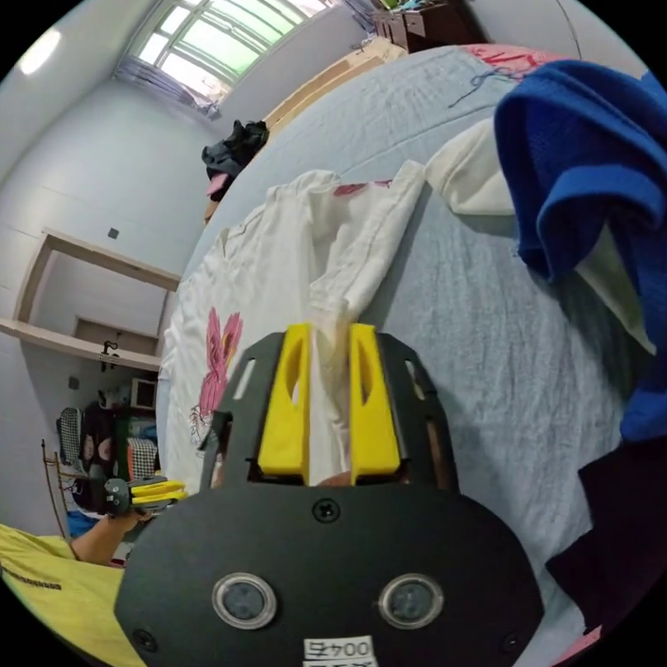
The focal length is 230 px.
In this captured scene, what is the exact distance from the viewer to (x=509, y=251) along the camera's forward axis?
135mm

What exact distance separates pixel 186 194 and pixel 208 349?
3.12 meters

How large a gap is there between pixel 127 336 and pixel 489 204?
454.8cm

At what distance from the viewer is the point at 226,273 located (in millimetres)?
434

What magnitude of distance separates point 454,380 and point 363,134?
36.4 cm

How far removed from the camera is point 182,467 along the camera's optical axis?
0.42 metres

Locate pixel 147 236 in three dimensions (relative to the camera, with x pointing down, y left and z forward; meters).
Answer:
(-1.116, 2.131, 1.989)

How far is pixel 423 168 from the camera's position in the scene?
7.60 inches

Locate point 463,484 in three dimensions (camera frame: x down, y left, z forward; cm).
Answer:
(10.3, -9.0, 12.3)

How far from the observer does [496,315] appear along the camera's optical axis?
0.14m

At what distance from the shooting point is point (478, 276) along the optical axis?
14.9cm

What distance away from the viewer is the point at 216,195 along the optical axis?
5.852 ft

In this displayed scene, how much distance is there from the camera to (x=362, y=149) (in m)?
0.27

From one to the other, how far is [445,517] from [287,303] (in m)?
0.26

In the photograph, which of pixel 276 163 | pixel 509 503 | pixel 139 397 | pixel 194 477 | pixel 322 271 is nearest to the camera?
pixel 509 503

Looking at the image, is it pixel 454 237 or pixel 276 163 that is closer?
pixel 454 237

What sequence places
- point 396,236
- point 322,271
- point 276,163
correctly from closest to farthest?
point 396,236 → point 322,271 → point 276,163

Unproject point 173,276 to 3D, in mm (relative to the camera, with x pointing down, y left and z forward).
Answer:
(-678, 1873, 2276)

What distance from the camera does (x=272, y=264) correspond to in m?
0.32

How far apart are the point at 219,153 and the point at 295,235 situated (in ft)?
7.55

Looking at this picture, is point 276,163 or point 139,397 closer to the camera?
point 276,163

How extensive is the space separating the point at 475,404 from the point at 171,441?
2.294 feet

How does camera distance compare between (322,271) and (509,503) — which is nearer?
(509,503)
